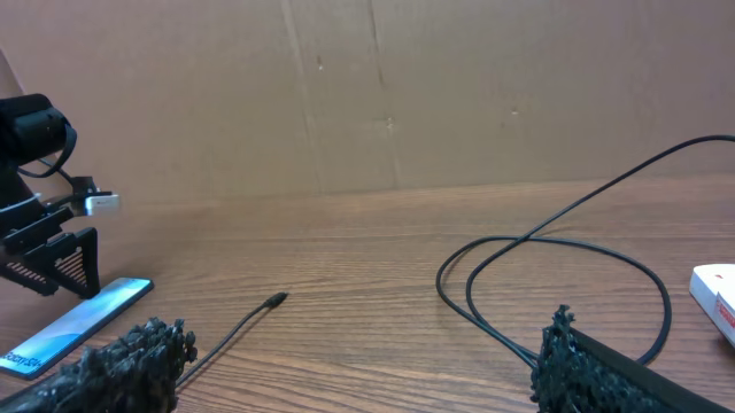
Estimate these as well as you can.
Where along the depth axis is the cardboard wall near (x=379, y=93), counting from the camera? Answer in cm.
59.9 centimetres

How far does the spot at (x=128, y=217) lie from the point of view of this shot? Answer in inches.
31.0 inches

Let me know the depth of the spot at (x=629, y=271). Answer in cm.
36.8 centimetres

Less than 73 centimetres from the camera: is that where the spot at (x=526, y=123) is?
Yes

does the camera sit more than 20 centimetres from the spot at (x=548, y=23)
Yes

